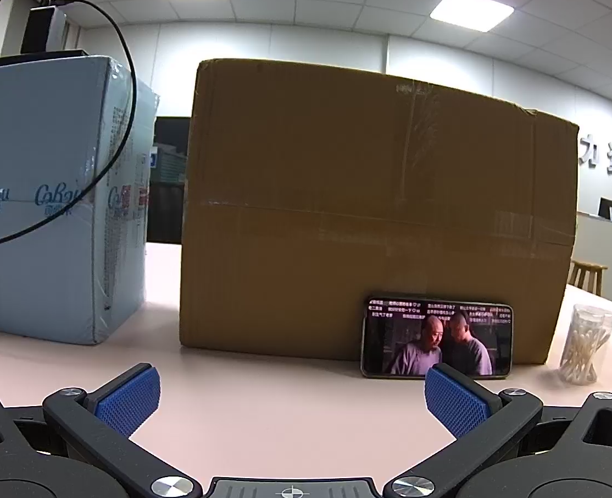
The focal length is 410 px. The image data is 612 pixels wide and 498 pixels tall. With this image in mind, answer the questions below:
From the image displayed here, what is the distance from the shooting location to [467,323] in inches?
15.46

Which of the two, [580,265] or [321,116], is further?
[580,265]

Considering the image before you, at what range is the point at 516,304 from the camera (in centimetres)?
41.0

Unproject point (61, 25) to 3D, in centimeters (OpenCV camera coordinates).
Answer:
(-30.7, -29.0, 39.7)

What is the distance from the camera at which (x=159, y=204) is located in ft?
8.103

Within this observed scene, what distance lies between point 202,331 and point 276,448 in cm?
17.8

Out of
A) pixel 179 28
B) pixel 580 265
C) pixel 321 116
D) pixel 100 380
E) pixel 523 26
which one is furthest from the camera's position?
pixel 179 28

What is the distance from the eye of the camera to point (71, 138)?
33.3 centimetres

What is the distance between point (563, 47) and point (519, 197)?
13.678 feet

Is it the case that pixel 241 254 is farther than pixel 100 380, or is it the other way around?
pixel 241 254

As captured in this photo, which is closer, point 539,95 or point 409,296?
point 409,296

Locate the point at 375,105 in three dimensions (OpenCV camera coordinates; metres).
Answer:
(0.068, -0.139, 0.378)

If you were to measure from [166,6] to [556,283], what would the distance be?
4.282 meters

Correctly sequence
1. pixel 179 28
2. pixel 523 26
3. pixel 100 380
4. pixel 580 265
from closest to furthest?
pixel 100 380
pixel 580 265
pixel 523 26
pixel 179 28

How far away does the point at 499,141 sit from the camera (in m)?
0.388

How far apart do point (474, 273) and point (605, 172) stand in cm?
530.5

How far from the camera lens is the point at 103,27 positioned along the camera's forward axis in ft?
12.394

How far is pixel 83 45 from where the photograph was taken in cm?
382.0

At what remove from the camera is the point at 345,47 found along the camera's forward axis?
3993 mm

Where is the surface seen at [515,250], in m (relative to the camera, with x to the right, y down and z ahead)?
(0.225, 0.000, 0.401)

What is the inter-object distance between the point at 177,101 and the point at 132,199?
400.7 cm

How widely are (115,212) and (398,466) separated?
346mm

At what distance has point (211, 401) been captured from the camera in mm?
302
